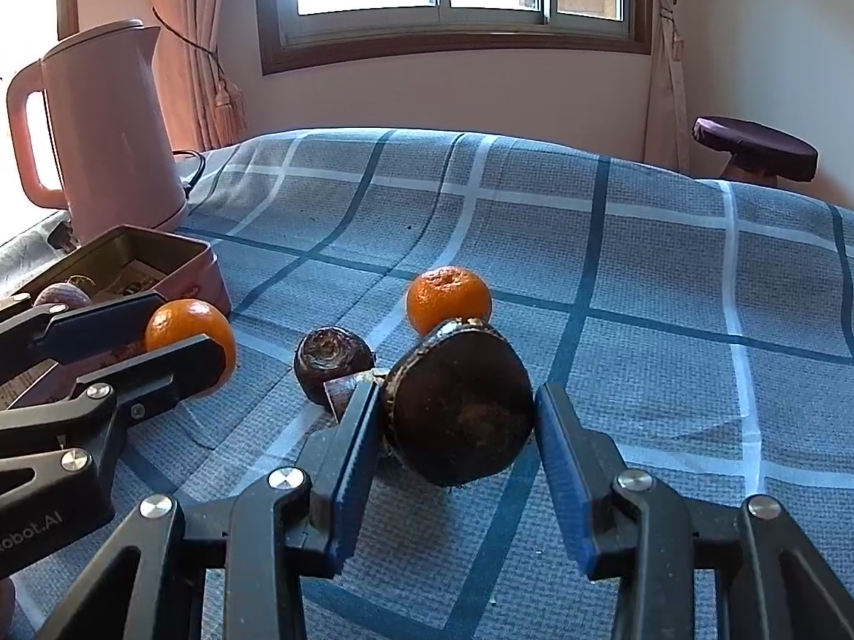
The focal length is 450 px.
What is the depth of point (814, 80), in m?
1.526
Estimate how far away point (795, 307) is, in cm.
25.6
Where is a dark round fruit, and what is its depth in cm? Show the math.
Pixel: (460, 415)
Edges: (399, 454), (519, 360)
Size in pixels = √((519 − 399)² + (454 − 360)²) = 152 px
Actual size ≈ 4.0 cm
Depth = focal length × actual size / size in pixels = 450 × 4.0 / 152 = 11.8 cm
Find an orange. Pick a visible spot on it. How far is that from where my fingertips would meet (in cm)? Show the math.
Where the fingertips would meet: pixel (459, 401), depth ≈ 12.9 cm
Orange: pixel (444, 293), depth ≈ 23.9 cm
Forward = object depth − fingertip depth = 23.9 − 12.9 = 11.0 cm
Right of the fingertips ≈ -0.7 cm
Down from the fingertips ≈ -2.8 cm
Straight-line distance = √(forward² + right² + down²) = √(11.0² + (-0.7)² + (-2.8)²) = 11.4 cm
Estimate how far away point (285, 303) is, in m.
0.286
